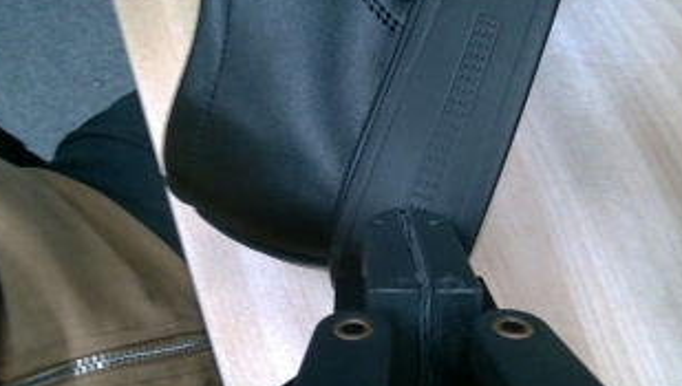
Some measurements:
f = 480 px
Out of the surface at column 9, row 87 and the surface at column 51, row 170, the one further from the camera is the surface at column 9, row 87.
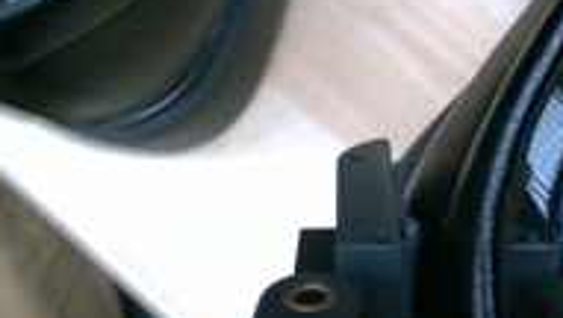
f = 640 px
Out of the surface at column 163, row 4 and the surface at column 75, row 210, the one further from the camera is the surface at column 75, row 210.
